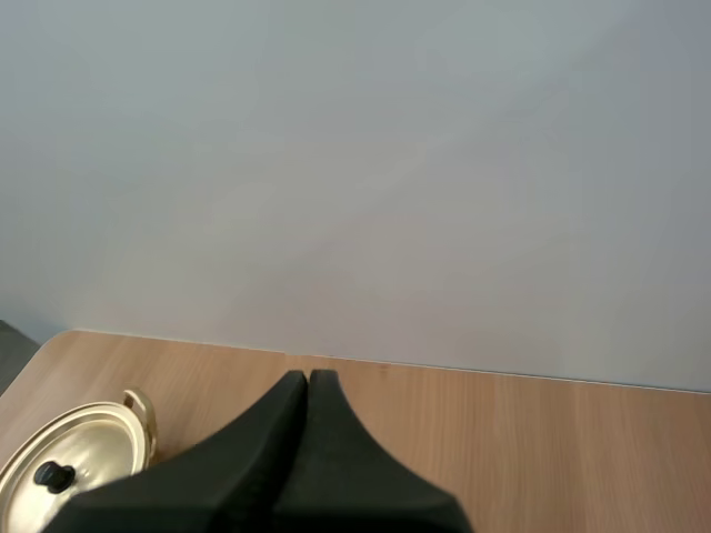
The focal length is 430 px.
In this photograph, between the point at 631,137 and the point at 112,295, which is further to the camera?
the point at 112,295

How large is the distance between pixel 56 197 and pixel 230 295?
0.657 ft

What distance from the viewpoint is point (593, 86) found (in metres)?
0.243

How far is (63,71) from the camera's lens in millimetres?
310

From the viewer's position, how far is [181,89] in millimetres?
302

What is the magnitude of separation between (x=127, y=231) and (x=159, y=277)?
7.5 centimetres

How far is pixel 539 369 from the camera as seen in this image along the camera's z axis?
19.01 inches

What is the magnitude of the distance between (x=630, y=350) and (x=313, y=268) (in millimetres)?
323

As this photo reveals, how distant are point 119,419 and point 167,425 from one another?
7.6 centimetres

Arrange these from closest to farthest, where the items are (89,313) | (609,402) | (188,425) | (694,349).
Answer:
(694,349)
(609,402)
(188,425)
(89,313)

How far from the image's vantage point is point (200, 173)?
0.361 m

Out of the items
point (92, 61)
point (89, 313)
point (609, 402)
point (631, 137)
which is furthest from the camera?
point (89, 313)

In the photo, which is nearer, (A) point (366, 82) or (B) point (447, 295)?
(A) point (366, 82)

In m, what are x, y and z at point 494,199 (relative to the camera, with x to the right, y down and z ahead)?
(0.101, -0.053, 0.317)

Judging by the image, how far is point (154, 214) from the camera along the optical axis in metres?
0.416

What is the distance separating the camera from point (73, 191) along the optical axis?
1.357 ft

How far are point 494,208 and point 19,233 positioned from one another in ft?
1.722

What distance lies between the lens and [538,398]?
47.7 centimetres

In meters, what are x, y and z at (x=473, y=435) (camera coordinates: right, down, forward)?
(0.125, 0.179, 0.464)

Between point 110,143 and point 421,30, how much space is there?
0.269 metres

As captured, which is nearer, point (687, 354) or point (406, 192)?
point (406, 192)

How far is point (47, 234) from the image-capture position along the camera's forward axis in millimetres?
484

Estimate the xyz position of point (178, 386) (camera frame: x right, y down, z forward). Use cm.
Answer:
(-24.4, 15.8, 58.0)
